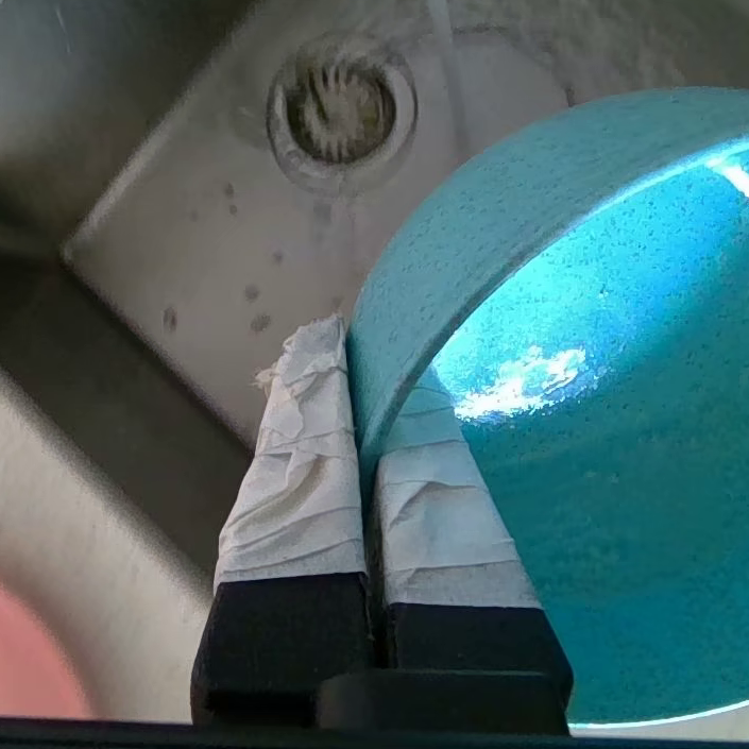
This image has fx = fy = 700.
> To tow the teal bowl at (664, 285) toward the nearer side edge of the picture, do you pull it left?
no
> Would the centre of the photo get closer to the teal bowl at (664, 285) if the teal bowl at (664, 285) were nudged slightly leftward?
yes
